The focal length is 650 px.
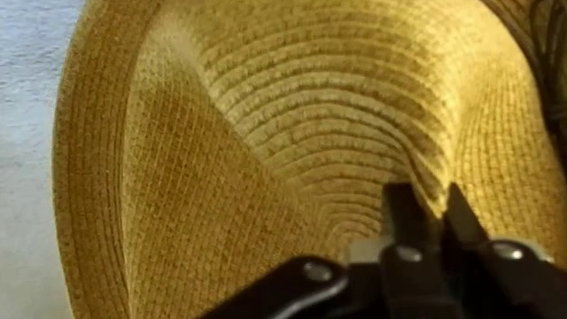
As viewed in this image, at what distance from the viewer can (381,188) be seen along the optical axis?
15.7 cm

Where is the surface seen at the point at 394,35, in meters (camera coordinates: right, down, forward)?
(0.027, -0.030, 0.157)

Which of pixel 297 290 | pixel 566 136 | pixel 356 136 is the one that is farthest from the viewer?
pixel 566 136

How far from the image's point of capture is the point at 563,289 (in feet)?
0.360

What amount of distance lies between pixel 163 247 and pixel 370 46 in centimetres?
9.7

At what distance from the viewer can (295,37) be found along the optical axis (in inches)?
6.44

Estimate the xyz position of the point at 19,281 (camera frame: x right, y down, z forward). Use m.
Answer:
(-0.604, 0.280, 1.528)

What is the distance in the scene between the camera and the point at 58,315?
160.2 cm

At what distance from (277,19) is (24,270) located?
1.497 metres

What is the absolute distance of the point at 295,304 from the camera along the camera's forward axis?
111mm

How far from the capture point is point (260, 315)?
108mm

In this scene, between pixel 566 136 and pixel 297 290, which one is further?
pixel 566 136

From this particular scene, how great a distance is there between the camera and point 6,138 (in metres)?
1.330

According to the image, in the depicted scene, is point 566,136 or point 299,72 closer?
point 299,72

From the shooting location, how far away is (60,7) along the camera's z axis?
3.950 ft

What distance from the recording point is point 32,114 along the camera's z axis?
4.294 feet

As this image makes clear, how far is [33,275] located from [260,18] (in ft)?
4.918

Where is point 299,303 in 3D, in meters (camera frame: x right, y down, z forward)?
(0.003, 0.024, 0.111)

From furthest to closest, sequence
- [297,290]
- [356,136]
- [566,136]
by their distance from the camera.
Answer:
1. [566,136]
2. [356,136]
3. [297,290]

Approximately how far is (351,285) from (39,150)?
1.332 m

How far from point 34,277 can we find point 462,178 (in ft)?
4.961

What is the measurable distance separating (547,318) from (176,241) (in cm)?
13.2
